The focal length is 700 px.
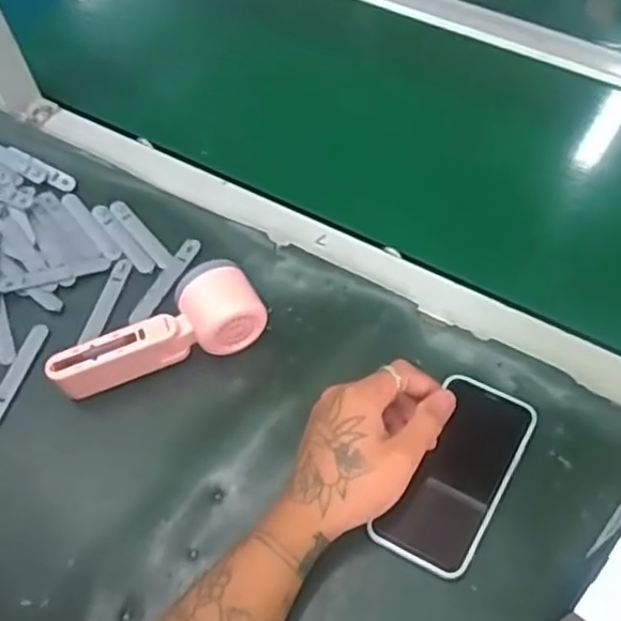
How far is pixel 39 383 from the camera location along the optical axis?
563mm

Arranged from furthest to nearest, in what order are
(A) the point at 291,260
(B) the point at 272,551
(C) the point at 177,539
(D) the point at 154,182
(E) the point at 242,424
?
(D) the point at 154,182 → (A) the point at 291,260 → (E) the point at 242,424 → (C) the point at 177,539 → (B) the point at 272,551

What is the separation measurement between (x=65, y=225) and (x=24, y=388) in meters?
0.162

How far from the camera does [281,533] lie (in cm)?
42.6

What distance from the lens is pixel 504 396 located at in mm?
512

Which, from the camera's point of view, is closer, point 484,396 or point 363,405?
point 363,405

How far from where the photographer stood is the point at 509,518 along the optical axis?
0.469 meters

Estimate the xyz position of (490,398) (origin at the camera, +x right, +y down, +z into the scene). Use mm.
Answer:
(134, 67, 511)

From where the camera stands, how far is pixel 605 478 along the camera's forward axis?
482 mm

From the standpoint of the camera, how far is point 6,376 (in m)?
0.564

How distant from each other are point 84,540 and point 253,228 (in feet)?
0.963

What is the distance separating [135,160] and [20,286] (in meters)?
0.175

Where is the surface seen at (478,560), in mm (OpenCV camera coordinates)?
(115, 172, 455)

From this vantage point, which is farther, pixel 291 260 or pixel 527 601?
pixel 291 260

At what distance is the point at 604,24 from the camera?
85.4 centimetres

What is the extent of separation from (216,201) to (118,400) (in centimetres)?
21.5

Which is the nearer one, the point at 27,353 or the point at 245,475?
the point at 245,475

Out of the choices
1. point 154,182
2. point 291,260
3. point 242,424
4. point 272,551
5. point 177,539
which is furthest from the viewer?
point 154,182

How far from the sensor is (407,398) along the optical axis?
0.484m

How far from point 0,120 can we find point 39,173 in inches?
3.41

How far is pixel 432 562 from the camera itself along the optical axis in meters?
0.456

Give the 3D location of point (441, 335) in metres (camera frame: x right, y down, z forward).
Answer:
(0.105, 0.022, 0.554)

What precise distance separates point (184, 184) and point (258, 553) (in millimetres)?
381
